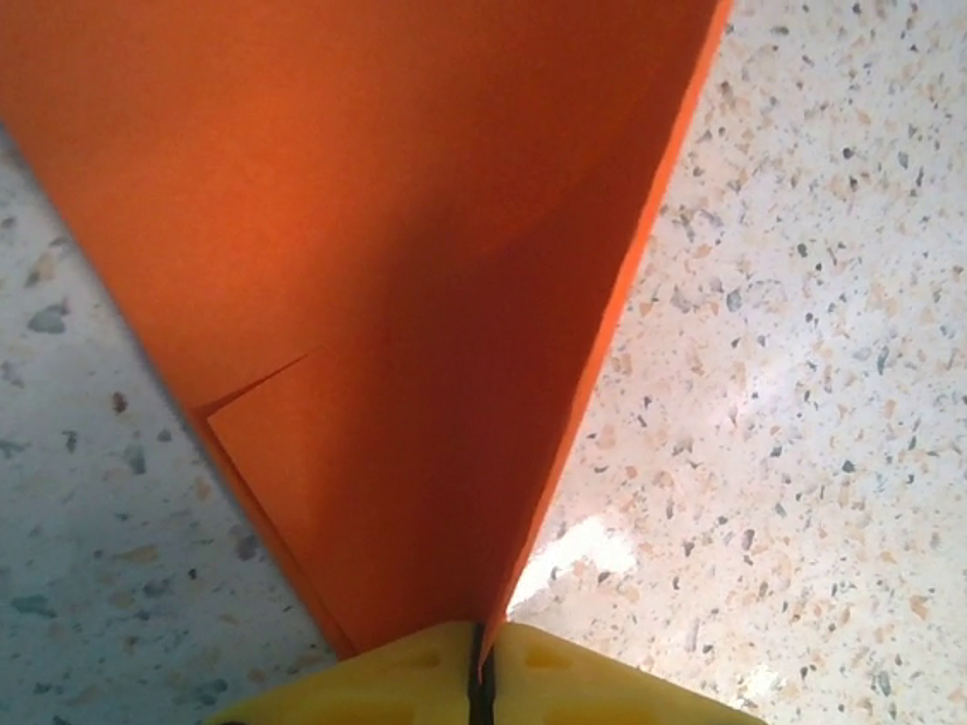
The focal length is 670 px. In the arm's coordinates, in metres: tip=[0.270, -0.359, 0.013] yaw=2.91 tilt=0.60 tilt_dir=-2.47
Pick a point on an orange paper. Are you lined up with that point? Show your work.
Orange paper: pixel (360, 218)
Going straight down, the gripper lands at: (474, 648)
Offset right in the image ≈ -0.017 m
Offset up in the image ≈ 0.060 m
Image right, in the arm's axes = (cos(yaw), sin(yaw)) = (cos(2.91), sin(2.91)) = (-0.973, 0.230)
Image up, in the arm's axes = (-sin(yaw), cos(yaw)) = (-0.230, -0.973)
Move = offset right × image right + offset up × image up = -0.017 × (-0.973, 0.230) + 0.060 × (-0.230, -0.973) = (0.003, -0.062) m
New position = tip + move = (0.270, -0.359) + (0.003, -0.062) = (0.273, -0.421) m
Length of the move = √(0.003² + (-0.062)²) = 0.062 m
Lined up (within 0.02 m)? 0.062 ≥ 0.02, so no
